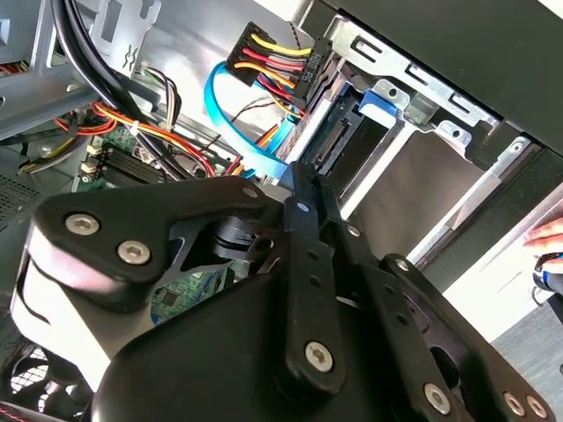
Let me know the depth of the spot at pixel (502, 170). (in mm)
Estimated at 155 millimeters.
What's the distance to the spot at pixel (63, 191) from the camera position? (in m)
Close to 0.340 meters.
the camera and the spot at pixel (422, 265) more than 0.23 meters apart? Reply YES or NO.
NO
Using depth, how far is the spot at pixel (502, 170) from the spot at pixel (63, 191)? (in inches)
Just about 14.4 inches.
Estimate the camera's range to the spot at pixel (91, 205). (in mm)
Around 77 millimeters.
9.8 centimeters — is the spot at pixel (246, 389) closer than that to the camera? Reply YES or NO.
YES
